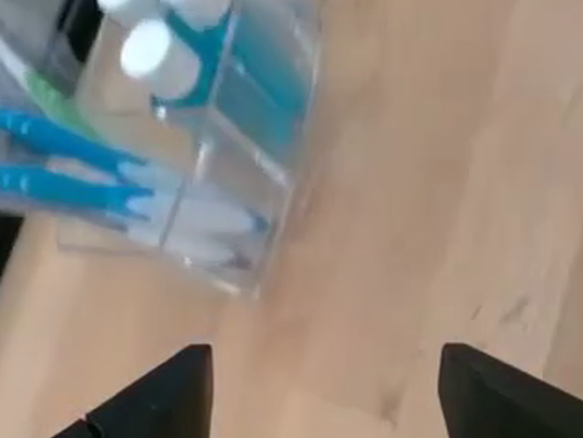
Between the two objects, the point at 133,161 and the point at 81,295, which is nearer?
the point at 133,161

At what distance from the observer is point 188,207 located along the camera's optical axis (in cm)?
23.9

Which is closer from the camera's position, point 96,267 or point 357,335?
point 357,335

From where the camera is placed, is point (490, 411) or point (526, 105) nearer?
point (490, 411)

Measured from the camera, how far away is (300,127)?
0.287 metres

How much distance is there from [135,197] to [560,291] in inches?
6.46

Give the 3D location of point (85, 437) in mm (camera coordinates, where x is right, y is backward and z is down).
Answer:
(-24, -67, 26)

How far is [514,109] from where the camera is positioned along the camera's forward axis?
10.03 inches

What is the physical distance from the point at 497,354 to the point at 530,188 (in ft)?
0.220

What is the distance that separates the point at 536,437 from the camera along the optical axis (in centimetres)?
7.4

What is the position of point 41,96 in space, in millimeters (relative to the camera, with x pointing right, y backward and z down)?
(-98, -233, -48)

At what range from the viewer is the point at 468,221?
247mm

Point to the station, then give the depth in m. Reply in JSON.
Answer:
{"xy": [164, 116], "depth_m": 0.241}

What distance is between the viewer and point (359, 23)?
302 mm

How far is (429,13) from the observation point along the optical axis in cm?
28.7

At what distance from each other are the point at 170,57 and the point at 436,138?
11.9cm

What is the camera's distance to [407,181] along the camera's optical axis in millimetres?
264

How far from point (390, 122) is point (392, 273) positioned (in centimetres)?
7.1
